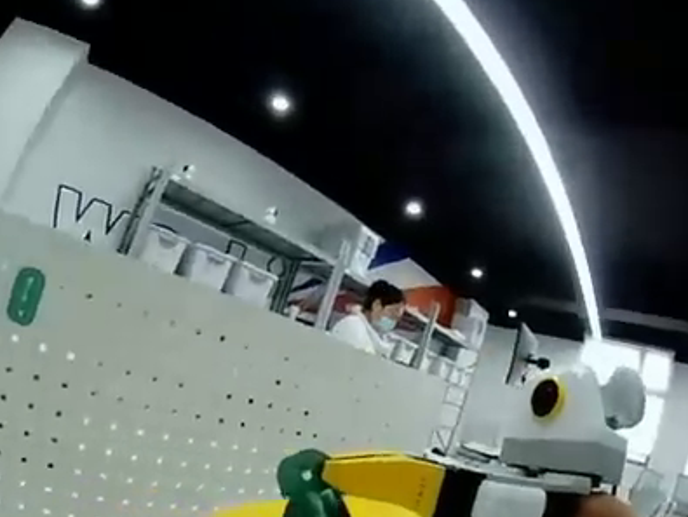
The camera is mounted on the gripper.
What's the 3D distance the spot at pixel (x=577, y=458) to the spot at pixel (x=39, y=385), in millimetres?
~367 millimetres.
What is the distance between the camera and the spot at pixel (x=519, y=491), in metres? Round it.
~0.11 metres.
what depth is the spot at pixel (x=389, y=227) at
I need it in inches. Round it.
~170 inches.
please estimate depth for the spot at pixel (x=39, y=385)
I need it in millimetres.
~201 millimetres.
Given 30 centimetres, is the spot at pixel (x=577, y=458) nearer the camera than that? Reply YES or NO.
YES.
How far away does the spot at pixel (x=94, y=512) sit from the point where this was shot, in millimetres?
~215 millimetres.
